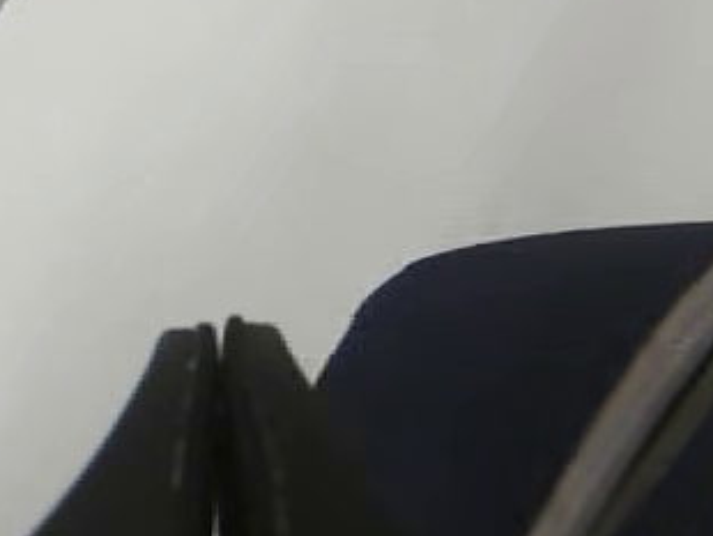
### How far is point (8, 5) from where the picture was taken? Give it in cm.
79.7 cm

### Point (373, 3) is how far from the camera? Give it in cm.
54.5 cm

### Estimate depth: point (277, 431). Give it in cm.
9.5 cm

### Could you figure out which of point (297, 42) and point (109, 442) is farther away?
Point (297, 42)

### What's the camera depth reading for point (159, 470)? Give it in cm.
8.8 cm

